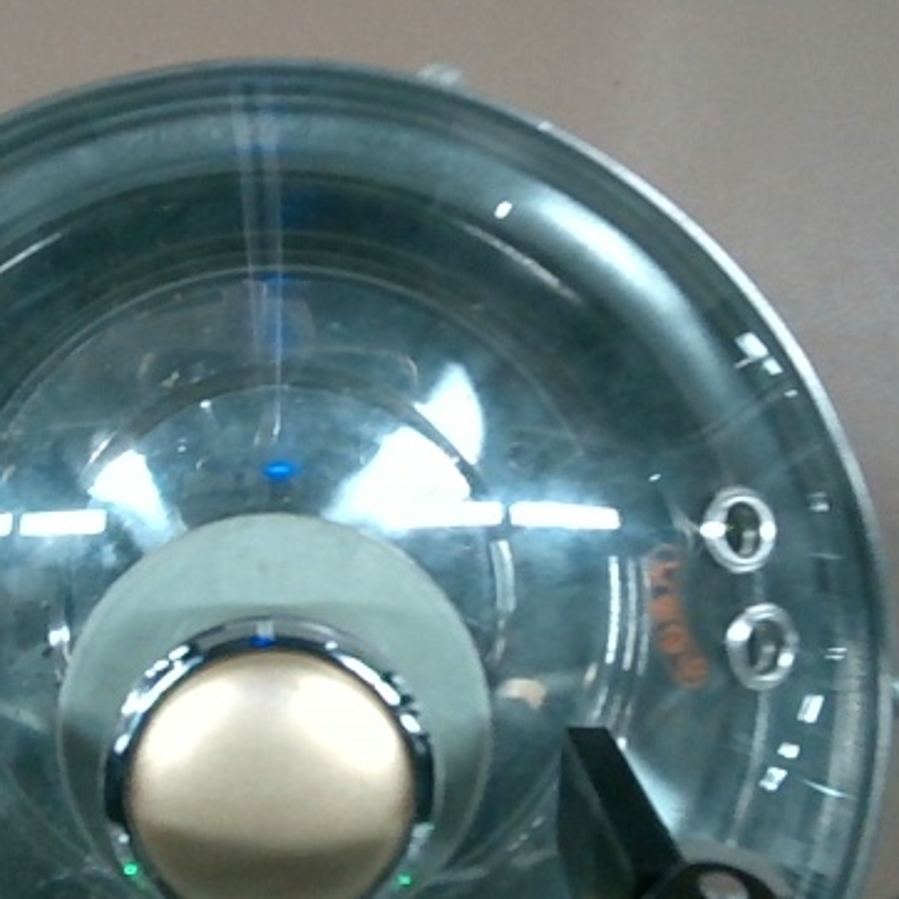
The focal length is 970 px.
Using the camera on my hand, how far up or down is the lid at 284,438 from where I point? The lid at 284,438 is 5.7 cm up.
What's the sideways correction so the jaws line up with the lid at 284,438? My estimate is 0.1 cm right.
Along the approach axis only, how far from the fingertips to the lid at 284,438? Close to 0.7 cm.
